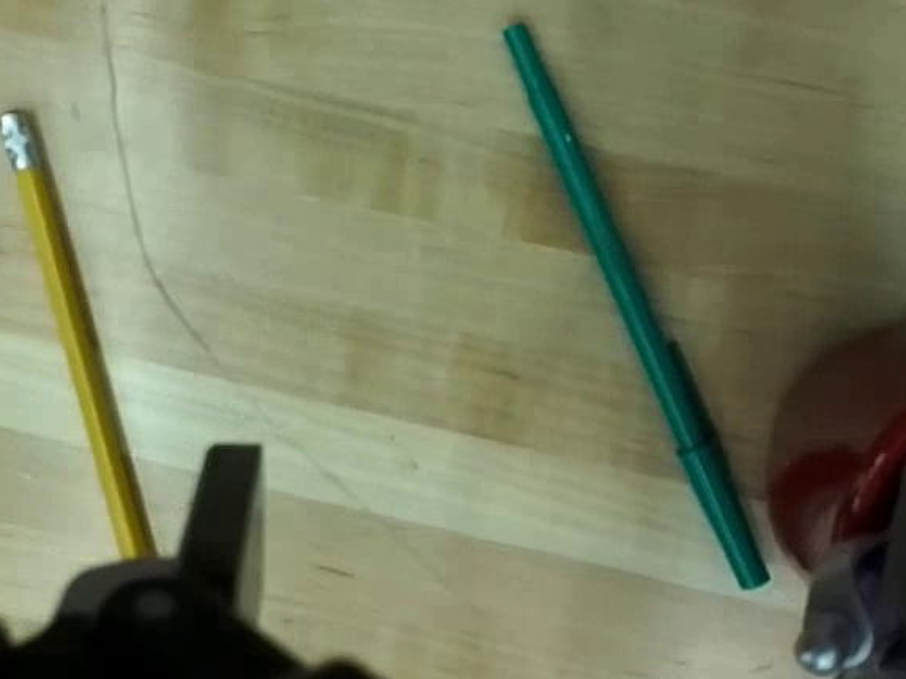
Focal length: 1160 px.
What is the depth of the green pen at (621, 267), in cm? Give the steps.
True span ≈ 15.4 cm
Endpoints: (518, 24), (756, 587)
Span in pixels = √((756 - 518)² + (587 - 24)²) = 611 px
Depth = focal length × true span / span in pixels = 1160 × 15.4 / 611 = 29.2 cm
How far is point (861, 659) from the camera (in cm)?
19.0
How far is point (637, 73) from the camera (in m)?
0.288
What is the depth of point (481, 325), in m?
0.301
